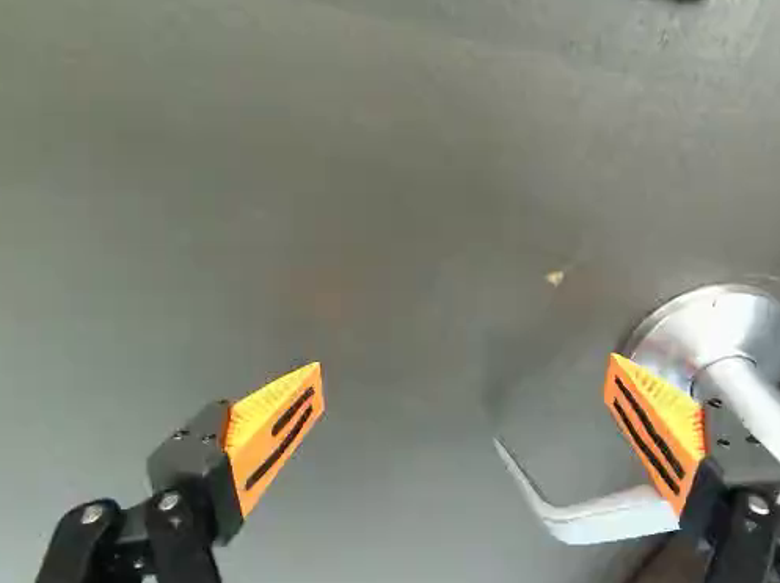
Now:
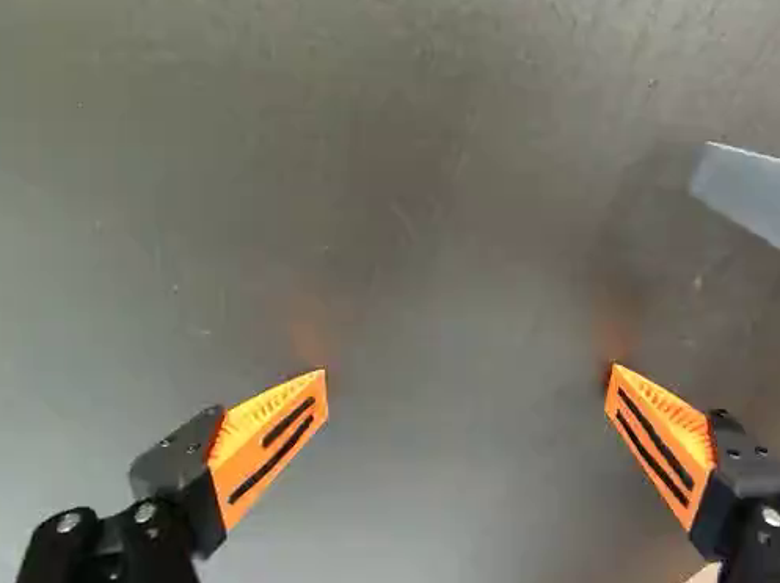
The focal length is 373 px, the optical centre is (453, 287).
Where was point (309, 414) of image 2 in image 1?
[309, 405]
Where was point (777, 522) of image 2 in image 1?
on the gripper
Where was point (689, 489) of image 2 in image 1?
on the gripper
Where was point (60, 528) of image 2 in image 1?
on the gripper
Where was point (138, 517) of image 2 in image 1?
on the gripper
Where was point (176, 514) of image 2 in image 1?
on the gripper
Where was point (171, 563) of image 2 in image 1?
on the gripper
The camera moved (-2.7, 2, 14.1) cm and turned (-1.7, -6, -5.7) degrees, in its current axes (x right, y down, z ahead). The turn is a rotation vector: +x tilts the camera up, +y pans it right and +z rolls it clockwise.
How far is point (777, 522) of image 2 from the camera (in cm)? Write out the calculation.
Same point in image 1: it moves with the camera, so can't triangulate
Depth: about 9.6 cm
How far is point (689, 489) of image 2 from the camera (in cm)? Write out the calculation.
Same point in image 1: it moves with the camera, so can't triangulate
Depth: about 11.7 cm
